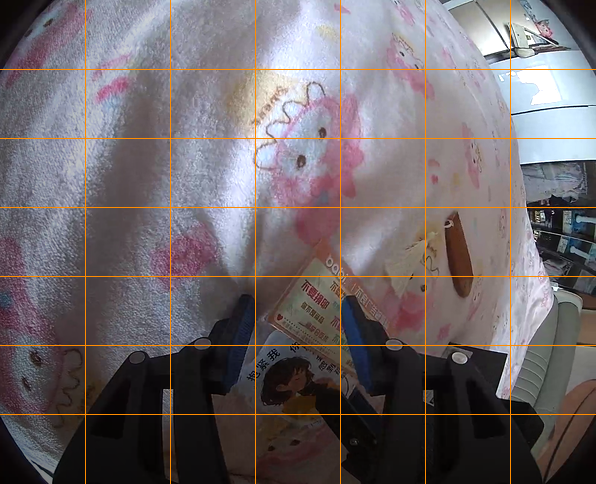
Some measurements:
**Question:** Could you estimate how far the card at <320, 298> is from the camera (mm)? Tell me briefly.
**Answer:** About 126 millimetres.

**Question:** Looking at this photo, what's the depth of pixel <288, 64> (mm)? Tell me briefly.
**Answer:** Looks like 97 millimetres.

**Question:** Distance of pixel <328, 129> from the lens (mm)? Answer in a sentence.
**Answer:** That's 115 millimetres.

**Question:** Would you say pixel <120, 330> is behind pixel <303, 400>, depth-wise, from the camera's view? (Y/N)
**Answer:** N

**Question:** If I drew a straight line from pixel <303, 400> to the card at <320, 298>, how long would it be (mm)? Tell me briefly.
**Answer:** Best guess: 70 millimetres.

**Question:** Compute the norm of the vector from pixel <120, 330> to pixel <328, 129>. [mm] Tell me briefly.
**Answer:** 144 millimetres

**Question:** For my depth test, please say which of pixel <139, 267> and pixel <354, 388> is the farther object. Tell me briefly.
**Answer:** Pixel <354, 388>.

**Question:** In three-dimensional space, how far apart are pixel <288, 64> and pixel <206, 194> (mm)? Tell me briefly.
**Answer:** approx 83 millimetres

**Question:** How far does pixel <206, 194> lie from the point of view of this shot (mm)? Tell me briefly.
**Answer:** Around 91 millimetres.

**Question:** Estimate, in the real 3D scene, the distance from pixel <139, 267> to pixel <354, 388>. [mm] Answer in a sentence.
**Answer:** The distance is about 166 millimetres.

